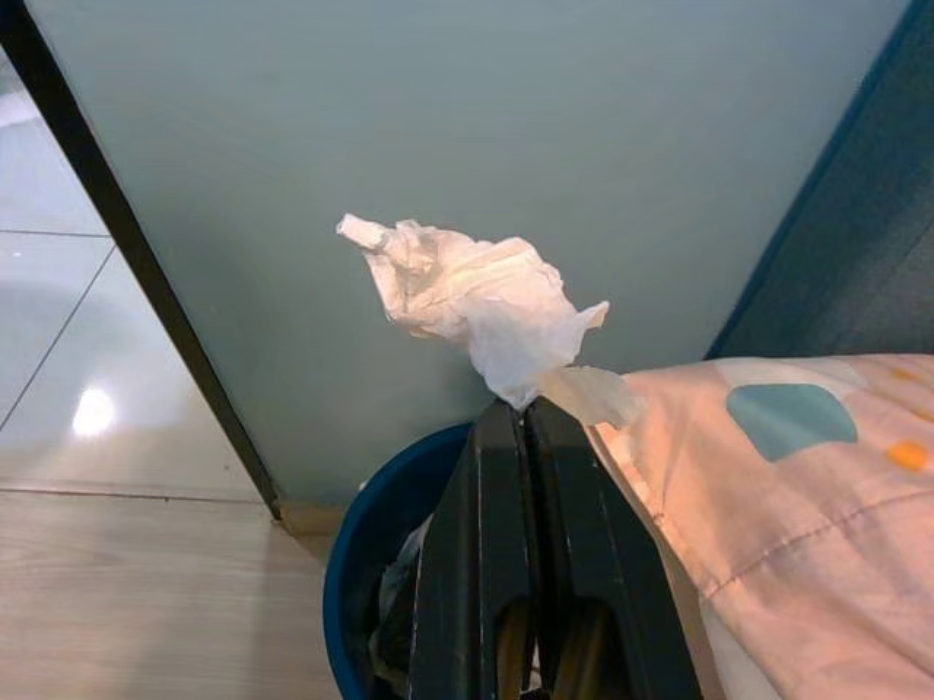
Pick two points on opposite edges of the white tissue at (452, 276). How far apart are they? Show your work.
Physical size ~ 4.8 cm
Edge pixels: (377, 223), (571, 360)
Size in pixels = sqrt((571 - 377)**2 + (360 - 223)**2) = 237 px
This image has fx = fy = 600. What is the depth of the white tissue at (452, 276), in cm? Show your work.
Distance from the camera = focal length * physical size / size in pixels = 600 * 4.8 / 237 = 12.2 cm
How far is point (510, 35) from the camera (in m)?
0.301
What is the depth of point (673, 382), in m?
0.282
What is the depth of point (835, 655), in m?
0.209
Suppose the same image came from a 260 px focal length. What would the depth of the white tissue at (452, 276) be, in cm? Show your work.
Distance from the camera = focal length * physical size / size in pixels = 260 * 4.8 / 237 = 5.3 cm
